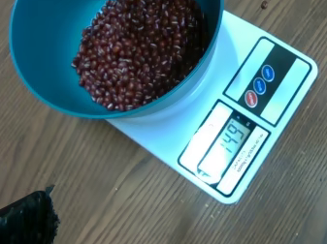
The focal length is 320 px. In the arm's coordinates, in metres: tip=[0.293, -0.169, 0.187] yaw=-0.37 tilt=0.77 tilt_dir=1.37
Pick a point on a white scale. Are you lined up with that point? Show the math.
White scale: at (281, 108)
Going straight down, the gripper lands at: (244, 202)
Offset right in the picture ≈ 0.037 m
Offset up in the picture ≈ 0.080 m
Picture right, in the arm's axes = (cos(yaw), sin(yaw)) = (cos(-0.37), sin(-0.37)) = (0.932, -0.362)
Picture up, in the arm's axes = (-sin(yaw), cos(yaw)) = (0.362, 0.932)
Move = offset right × picture right + offset up × picture up = 0.037 × (0.932, -0.362) + 0.080 × (0.362, 0.932) = (0.063, 0.061) m
Goal = tip + move = (0.293, -0.169) + (0.063, 0.061) = (0.356, -0.108) m
Length of the move = √(0.063² + 0.061²) = 0.088 m
Lined up (within 0.02 m)? 0.088 ≥ 0.02, so no
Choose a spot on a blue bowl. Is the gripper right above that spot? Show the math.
Blue bowl: at (45, 31)
Going straight down, the gripper lands at: (244, 202)
Offset right in the picture ≈ -0.161 m
Offset up in the picture ≈ 0.139 m
Picture right, in the arm's axes = (cos(yaw), sin(yaw)) = (cos(-0.37), sin(-0.37)) = (0.932, -0.362)
Picture up, in the arm's axes = (-sin(yaw), cos(yaw)) = (0.362, 0.932)
Move = offset right × picture right + offset up × picture up = -0.161 × (0.932, -0.362) + 0.139 × (0.362, 0.932) = (-0.100, 0.188) m
Goal = tip + move = (0.293, -0.169) + (-0.100, 0.188) = (0.193, 0.019) m
Length of the move = √((-0.100)² + 0.188²) = 0.213 m
Lined up (within 0.02 m)? 0.213 ≥ 0.02, so no
